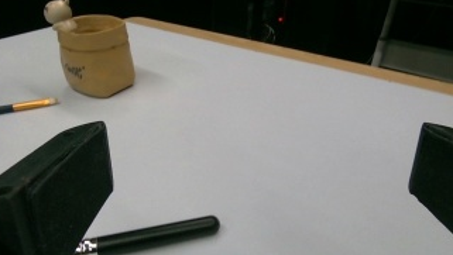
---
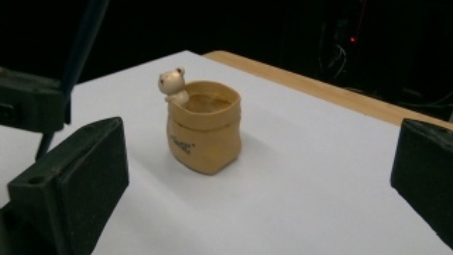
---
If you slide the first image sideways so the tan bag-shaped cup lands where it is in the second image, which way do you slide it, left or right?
Right.
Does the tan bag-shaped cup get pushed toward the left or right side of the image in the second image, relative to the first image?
Right.
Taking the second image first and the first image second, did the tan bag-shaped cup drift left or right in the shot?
Left.
